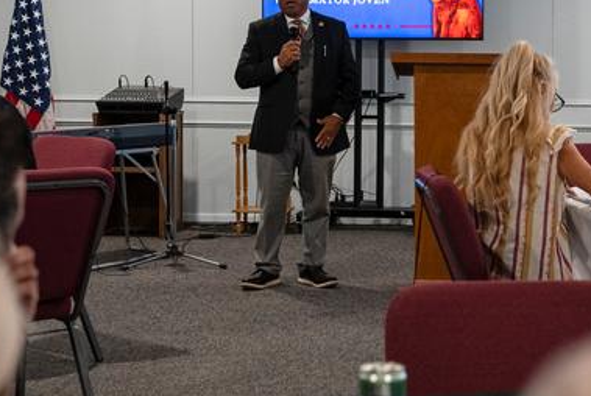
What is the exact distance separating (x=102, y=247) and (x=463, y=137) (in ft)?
15.3

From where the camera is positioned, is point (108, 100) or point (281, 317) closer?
point (281, 317)

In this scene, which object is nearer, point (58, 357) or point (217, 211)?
point (58, 357)

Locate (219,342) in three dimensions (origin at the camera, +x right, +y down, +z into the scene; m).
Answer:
(-0.32, 0.61, 6.07)

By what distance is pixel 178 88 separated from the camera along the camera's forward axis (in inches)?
397

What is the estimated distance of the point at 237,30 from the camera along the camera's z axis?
33.1ft

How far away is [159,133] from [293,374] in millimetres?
3587

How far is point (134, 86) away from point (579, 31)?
3.06 meters

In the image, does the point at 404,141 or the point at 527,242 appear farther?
the point at 404,141

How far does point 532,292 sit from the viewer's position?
8.09 ft

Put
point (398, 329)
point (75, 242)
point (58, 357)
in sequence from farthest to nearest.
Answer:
1. point (58, 357)
2. point (75, 242)
3. point (398, 329)

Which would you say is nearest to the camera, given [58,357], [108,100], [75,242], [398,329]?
[398,329]

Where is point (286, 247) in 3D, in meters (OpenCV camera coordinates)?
(-0.06, 0.31, 9.03)

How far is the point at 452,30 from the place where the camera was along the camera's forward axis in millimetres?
9550

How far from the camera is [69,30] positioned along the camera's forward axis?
10.1 m

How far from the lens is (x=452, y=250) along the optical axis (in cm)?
438

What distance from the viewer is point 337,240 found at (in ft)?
30.5

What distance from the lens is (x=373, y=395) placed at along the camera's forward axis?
164 centimetres

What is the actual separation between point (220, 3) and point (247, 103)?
28.3 inches

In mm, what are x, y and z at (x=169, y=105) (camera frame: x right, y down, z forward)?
(-783, -574, 8916)

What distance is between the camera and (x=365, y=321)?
6.55 metres

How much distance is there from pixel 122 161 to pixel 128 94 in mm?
605

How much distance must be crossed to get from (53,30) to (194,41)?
0.99 metres
